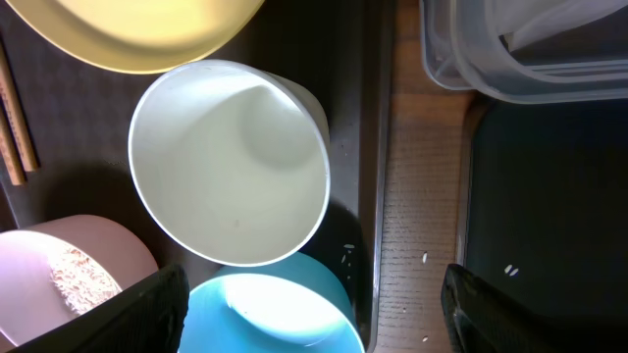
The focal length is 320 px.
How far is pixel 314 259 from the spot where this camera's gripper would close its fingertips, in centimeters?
11.8

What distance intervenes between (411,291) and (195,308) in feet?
0.469

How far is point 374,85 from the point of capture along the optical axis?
17.5cm

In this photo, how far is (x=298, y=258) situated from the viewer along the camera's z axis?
203 millimetres

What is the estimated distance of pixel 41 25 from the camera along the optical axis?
0.576 feet

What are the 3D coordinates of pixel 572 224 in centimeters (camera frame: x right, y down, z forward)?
(15.1, 2.8, 18.2)

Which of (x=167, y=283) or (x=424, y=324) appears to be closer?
(x=167, y=283)

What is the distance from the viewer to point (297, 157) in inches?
7.60

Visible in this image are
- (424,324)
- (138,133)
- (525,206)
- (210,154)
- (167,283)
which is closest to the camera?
(167,283)

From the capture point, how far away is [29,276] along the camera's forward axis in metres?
0.239

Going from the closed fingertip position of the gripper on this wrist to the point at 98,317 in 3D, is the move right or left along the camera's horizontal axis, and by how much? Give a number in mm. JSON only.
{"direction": "left", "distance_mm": 41}

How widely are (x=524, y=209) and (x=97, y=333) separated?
20.6 centimetres

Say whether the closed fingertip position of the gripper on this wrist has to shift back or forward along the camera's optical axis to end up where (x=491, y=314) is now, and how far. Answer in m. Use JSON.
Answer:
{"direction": "back", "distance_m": 0.026}

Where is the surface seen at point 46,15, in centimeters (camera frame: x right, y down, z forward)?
(-14.9, -9.0, 17.8)

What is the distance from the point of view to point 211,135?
0.161 m

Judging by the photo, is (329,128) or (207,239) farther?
(329,128)

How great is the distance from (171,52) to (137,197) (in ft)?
0.346

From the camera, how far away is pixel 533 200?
0.594ft

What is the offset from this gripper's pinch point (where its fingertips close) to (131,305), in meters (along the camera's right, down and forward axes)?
(-0.039, -0.007, -0.026)

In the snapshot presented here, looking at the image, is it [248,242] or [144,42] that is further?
[144,42]

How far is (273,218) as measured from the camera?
0.499 ft

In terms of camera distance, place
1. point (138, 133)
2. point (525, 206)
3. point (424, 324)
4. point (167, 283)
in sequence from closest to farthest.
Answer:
point (167, 283) < point (138, 133) < point (525, 206) < point (424, 324)

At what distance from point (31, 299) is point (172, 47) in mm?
223

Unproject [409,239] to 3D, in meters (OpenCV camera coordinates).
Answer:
(0.063, 0.041, 0.204)

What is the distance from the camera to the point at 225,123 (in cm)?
17.5

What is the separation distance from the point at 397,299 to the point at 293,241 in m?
0.134

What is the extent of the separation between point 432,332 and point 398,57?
18.8 centimetres
